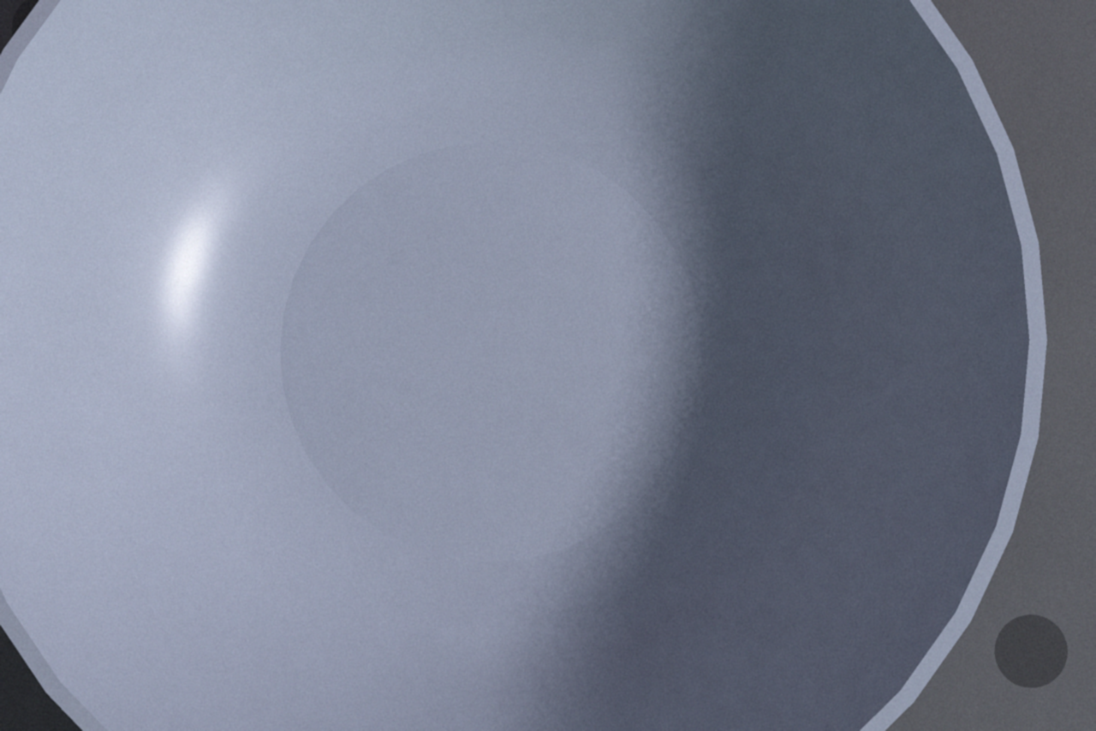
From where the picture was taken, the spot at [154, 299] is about 20.2 in away.
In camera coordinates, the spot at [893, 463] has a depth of 19.7 in.
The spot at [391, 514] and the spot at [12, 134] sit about 4.0 in from each other.
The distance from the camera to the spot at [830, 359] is 20.2 in.
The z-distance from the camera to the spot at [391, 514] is 20.5 in.
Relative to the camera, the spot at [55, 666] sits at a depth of 18.5 in.
